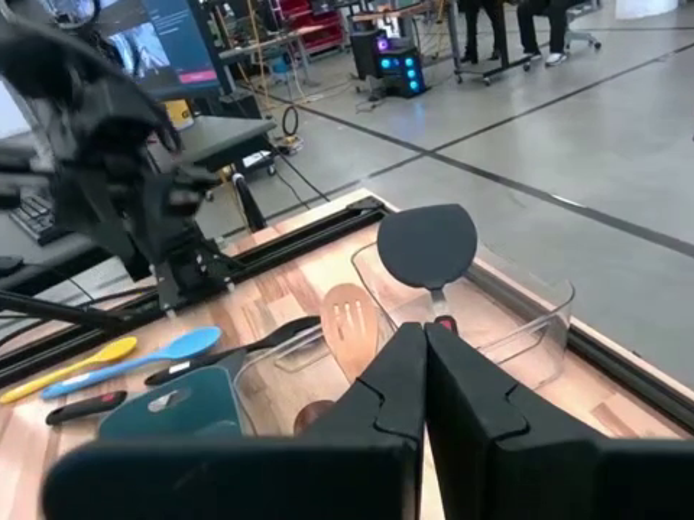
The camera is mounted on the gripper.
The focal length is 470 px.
Query: How far is it from the spot at <636, 244> over to the spot at <425, 83>? Report lengths in cm.
Result: 370 cm
Query: What distance separates the spot at <544, 356> from the camera? Report lengths in cm.
Result: 47 cm
Query: Give me the range from the camera to the spot at <425, 83>. Report lengths in cm.
Result: 514 cm
